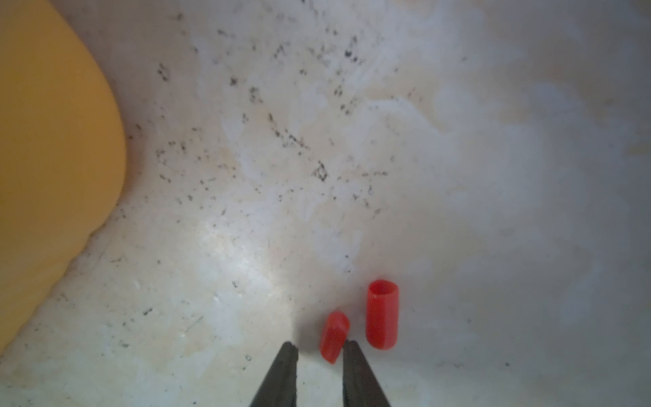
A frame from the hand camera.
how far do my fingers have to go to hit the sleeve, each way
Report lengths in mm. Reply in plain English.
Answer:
Travel 5 millimeters to the right, 6 millimeters up and 1 millimeter back.
